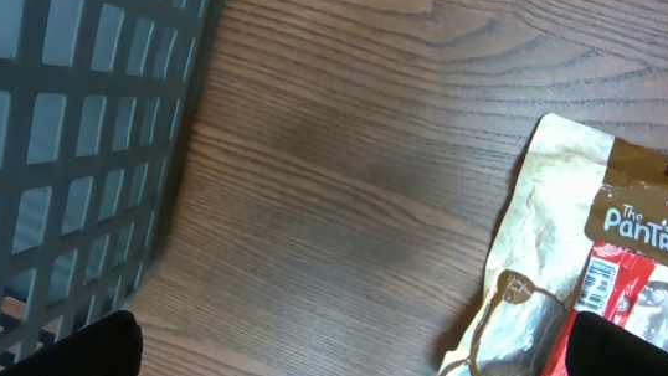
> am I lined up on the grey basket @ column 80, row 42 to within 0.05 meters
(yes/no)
no
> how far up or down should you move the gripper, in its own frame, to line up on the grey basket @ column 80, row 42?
0.058 meters up
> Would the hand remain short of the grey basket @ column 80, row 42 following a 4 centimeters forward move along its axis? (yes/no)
yes
